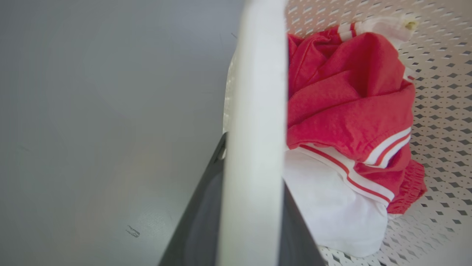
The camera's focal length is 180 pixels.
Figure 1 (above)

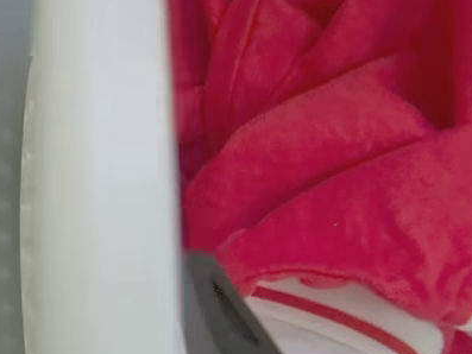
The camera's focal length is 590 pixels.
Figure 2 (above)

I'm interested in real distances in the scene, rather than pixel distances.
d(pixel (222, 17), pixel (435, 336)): 3.9 in
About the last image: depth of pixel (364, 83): 6.4 in
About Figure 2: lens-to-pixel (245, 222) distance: 6.1 in
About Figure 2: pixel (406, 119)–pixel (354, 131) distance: 0.5 in
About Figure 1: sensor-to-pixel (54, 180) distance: 9.8 in
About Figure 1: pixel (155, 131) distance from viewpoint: 10.0 in
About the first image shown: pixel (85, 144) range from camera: 10.3 in
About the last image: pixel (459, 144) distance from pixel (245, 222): 1.9 in
